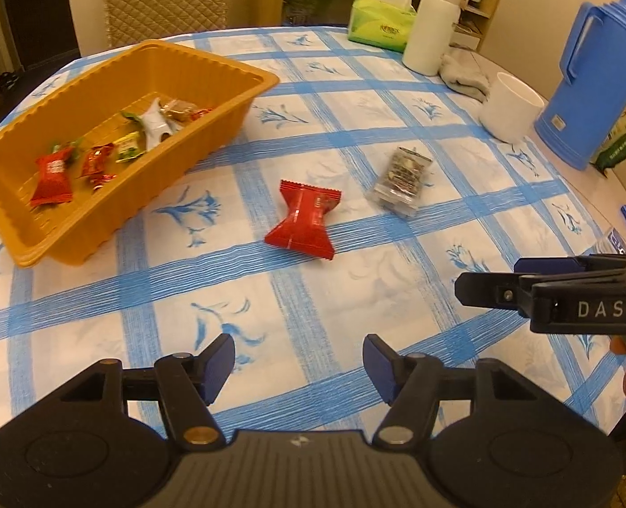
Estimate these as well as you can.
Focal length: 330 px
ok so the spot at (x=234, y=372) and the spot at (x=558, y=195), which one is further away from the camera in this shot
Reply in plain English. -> The spot at (x=558, y=195) sits farther back.
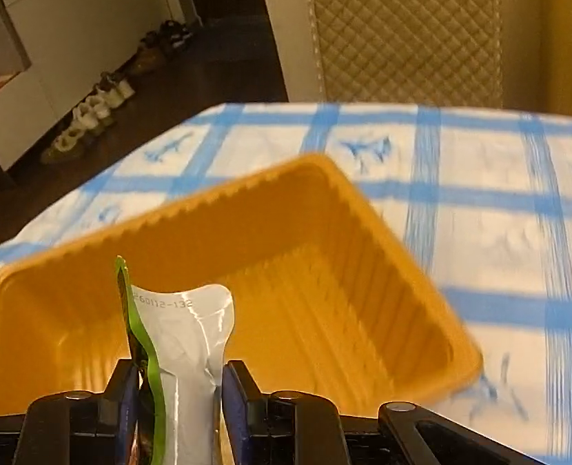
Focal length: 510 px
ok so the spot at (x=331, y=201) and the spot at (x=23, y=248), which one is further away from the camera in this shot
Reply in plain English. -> The spot at (x=23, y=248) sits farther back.
